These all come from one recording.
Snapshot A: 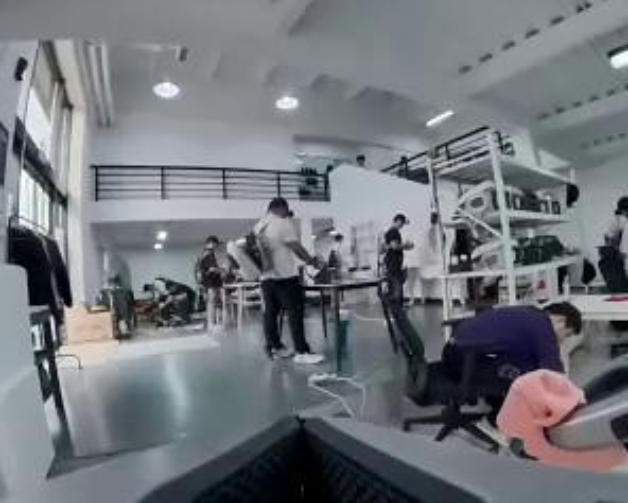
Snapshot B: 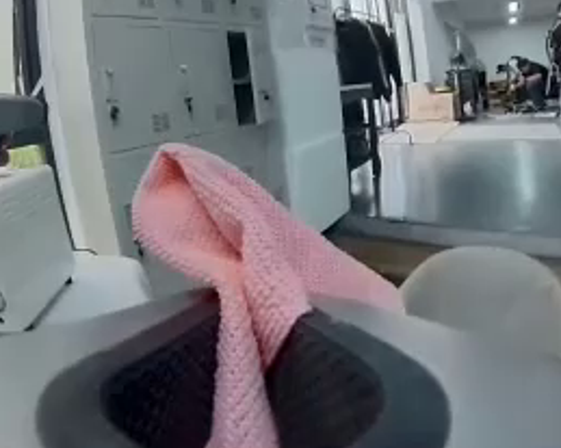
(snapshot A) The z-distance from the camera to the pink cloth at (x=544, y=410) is 0.2 m.
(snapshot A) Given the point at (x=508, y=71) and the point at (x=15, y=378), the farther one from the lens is the point at (x=508, y=71).
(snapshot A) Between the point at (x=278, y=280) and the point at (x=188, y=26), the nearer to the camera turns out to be the point at (x=188, y=26).
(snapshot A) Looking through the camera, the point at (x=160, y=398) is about 2.1 m away.
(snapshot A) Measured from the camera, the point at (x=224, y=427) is 1.6 m away.
